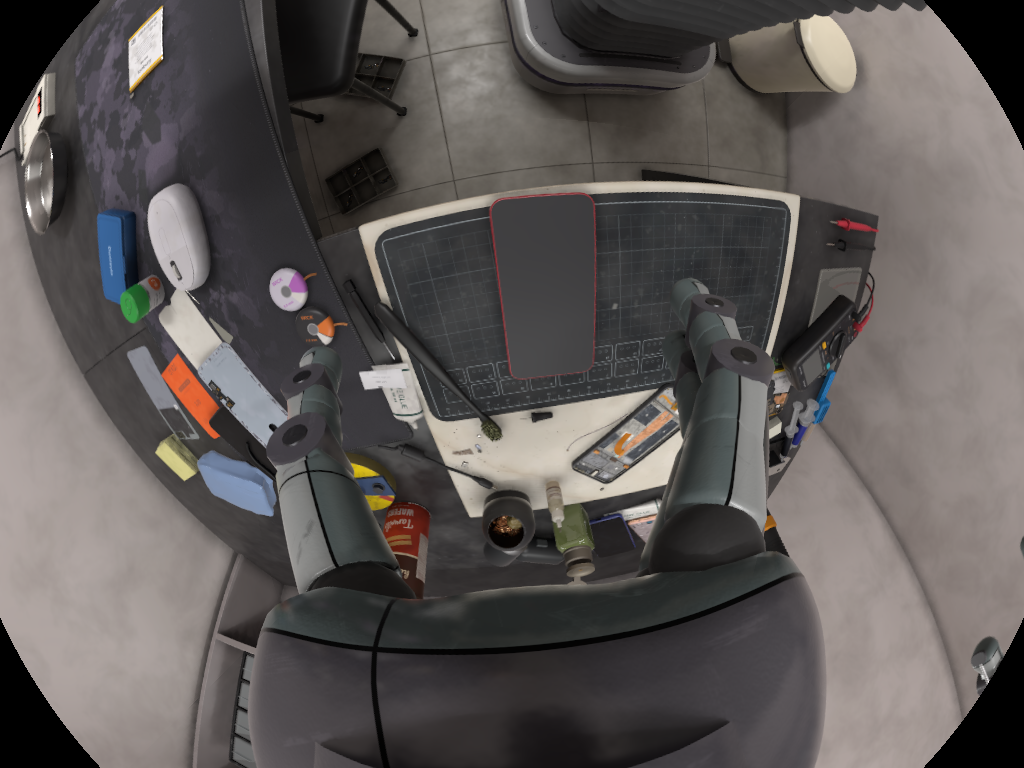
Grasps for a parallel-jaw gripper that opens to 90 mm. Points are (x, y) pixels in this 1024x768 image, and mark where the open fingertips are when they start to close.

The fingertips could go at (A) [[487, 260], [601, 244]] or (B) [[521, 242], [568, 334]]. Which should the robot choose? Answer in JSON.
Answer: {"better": "A", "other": "too_narrow"}

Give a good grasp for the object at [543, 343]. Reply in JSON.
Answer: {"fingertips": [[490, 296], [601, 286]]}

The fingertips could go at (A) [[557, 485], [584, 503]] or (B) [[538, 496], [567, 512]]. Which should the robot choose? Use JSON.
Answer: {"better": "B", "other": "misses"}

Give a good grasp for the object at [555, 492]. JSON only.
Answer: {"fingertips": [[536, 507], [574, 497]]}

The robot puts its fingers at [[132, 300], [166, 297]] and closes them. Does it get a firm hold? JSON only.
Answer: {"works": true}

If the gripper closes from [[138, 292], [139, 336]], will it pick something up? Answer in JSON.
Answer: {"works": false, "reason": "finger_hits_object"}

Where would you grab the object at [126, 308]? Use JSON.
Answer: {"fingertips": [[138, 271], [156, 317]]}

